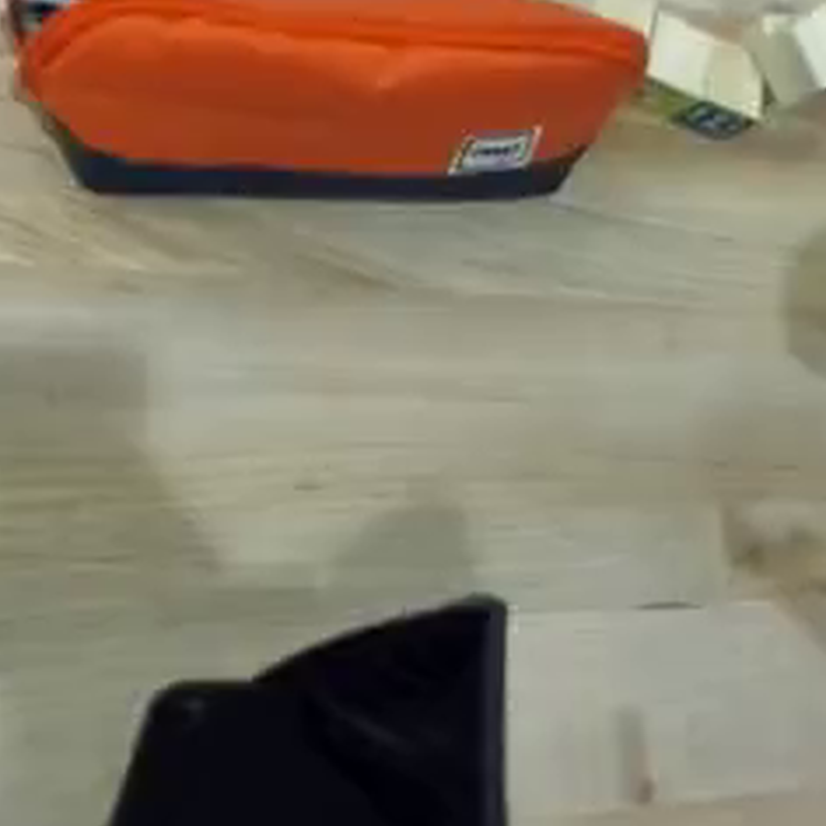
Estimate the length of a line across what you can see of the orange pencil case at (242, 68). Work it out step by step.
True span ≈ 22.6 cm
Edge pixels: (17, 63), (640, 79)
Span in pixels = √((640 − 17)² + (79 − 63)²) = 623 px
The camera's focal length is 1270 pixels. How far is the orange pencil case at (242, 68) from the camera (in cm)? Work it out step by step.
Depth = focal length × true span / span in pixels = 1270 × 22.6 / 623 = 46.1 cm
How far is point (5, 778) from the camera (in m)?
0.465
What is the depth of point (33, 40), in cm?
41.2
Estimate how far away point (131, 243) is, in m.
0.488
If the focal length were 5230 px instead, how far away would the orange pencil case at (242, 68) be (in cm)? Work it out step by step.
Depth = focal length × true span / span in pixels = 5230 × 22.6 / 623 = 189.7 cm
